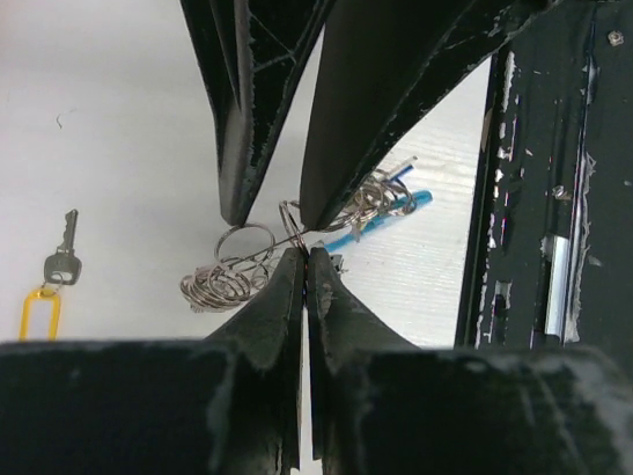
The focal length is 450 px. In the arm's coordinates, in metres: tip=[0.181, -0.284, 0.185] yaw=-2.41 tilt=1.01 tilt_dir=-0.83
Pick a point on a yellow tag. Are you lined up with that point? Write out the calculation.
Yellow tag: pixel (46, 294)
Where the gripper would land if it went straight down: (311, 256)
Offset right in the image ~ -0.182 m
Offset up in the image ~ -0.026 m
Image right, in the arm's axes = (cos(yaw), sin(yaw)) = (cos(-2.41), sin(-2.41)) = (-0.744, -0.668)
Image up, in the arm's axes = (-sin(yaw), cos(yaw)) = (0.668, -0.744)
Move = offset right * image right + offset up * image up = -0.182 * (-0.744, -0.668) + (-0.026) * (0.668, -0.744) = (0.118, 0.141) m
New position = tip + move = (0.181, -0.284) + (0.118, 0.141) = (0.299, -0.143) m
Length of the move = sqrt(0.118**2 + 0.141**2) = 0.184 m
Lined up (within 0.02 m)? 0.184 >= 0.02, so no
